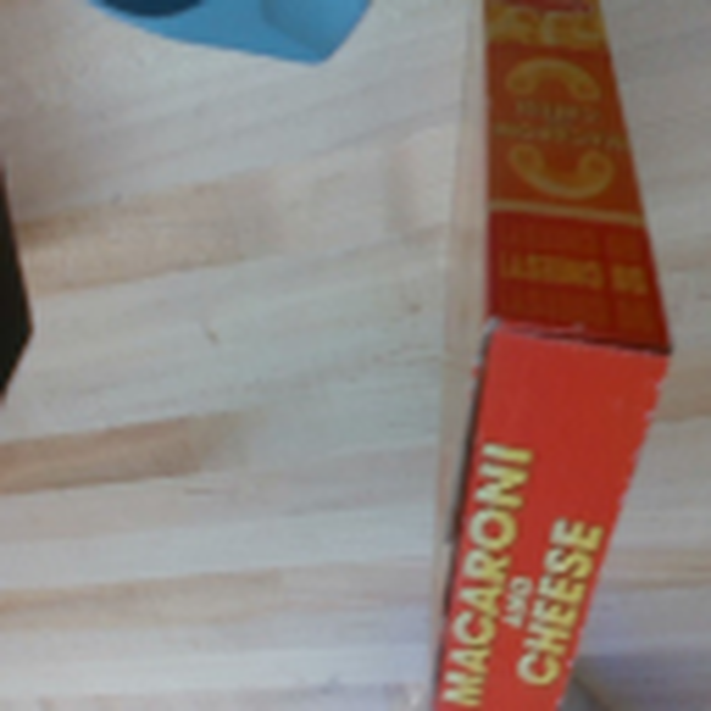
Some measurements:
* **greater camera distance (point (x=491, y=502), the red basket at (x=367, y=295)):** Not in the image
* **box (x, y):** (x=558, y=363)
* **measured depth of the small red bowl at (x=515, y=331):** Not visible
